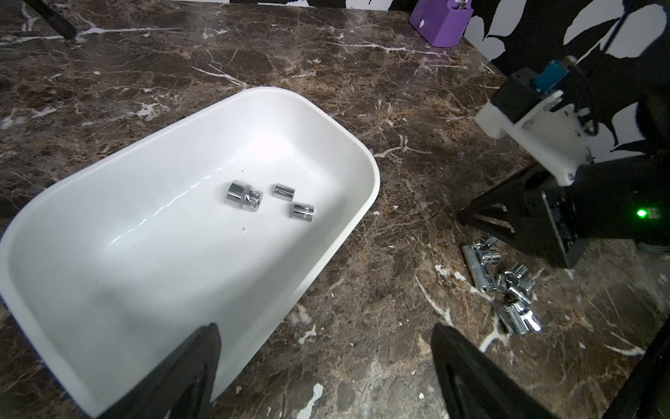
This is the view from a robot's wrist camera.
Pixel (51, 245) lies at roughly 150 mm from the camera.
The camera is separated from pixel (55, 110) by 249 mm.
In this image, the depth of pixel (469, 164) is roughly 359 mm.
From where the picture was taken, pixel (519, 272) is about 266 mm away.
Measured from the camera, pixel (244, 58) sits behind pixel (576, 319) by 92 mm.
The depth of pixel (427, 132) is 375 mm.
